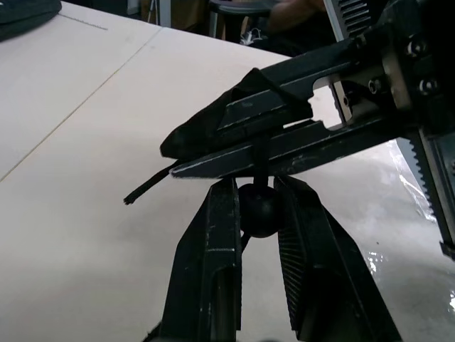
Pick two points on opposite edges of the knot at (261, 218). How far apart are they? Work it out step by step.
Real span ≈ 1.6 cm
Opposite edges: (260, 186), (263, 237)
Span in pixels = √((263 - 260)² + (237 - 186)²) = 51 px
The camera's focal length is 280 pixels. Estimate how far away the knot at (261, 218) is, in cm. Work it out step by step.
Distance from the camera = focal length · real span / span in pixels = 280 · 1.6 / 51 = 8.8 cm
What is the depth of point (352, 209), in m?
0.262
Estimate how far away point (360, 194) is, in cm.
28.0
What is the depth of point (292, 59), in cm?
8.3
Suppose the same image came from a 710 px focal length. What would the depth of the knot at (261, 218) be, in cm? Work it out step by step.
Distance from the camera = focal length · real span / span in pixels = 710 · 1.6 / 51 = 22.3 cm
